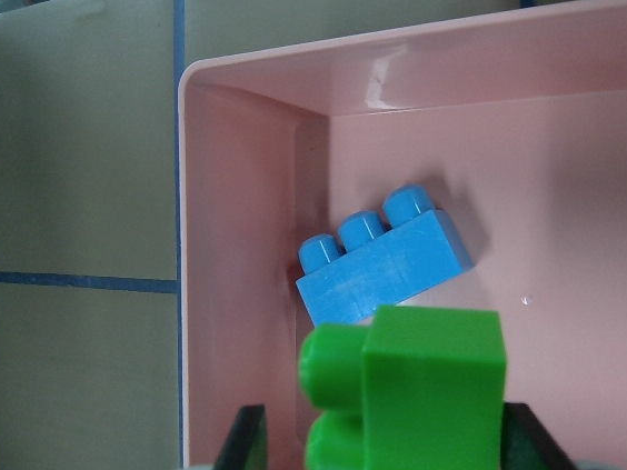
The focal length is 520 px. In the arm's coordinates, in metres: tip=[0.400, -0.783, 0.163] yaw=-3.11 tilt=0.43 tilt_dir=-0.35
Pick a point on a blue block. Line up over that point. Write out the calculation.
Blue block: pixel (387, 267)
Where the gripper would land: (381, 426)
Gap right in the image: about -0.036 m
Gap up in the image: about 0.048 m
Image right, in the arm's axes = (cos(yaw), sin(yaw)) = (cos(-3.11), sin(-3.11)) = (-1.000, -0.032)
Image up, in the arm's axes = (-sin(yaw), cos(yaw)) = (0.032, -1.000)
Move = gap right * image right + gap up * image up = -0.036 * (-1.000, -0.032) + 0.048 * (0.032, -1.000) = (0.038, -0.047) m
Target = tip + move = (0.400, -0.783) + (0.038, -0.047) = (0.438, -0.830) m
Distance to move = sqrt(0.038^2 + (-0.047)^2) = 0.060 m
Lined up to begin with (within 0.02 m)? 0.060 >= 0.02, so no
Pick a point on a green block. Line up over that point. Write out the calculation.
Green block: pixel (406, 433)
Where the gripper would land: (381, 426)
Gap right in the image: about 0.014 m
Gap up in the image: about 0.006 m
Image right, in the arm's axes = (cos(yaw), sin(yaw)) = (cos(-3.11), sin(-3.11)) = (-1.000, -0.032)
Image up, in the arm's axes = (-sin(yaw), cos(yaw)) = (0.032, -1.000)
Move = gap right * image right + gap up * image up = 0.014 * (-1.000, -0.032) + 0.006 * (0.032, -1.000) = (-0.014, -0.006) m
Target = tip + move = (0.400, -0.783) + (-0.014, -0.006) = (0.386, -0.789) m
Distance to move = sqrt((-0.014)^2 + (-0.006)^2) = 0.015 m
Lined up to begin with (within 0.02 m)? 0.015 < 0.02, so yes
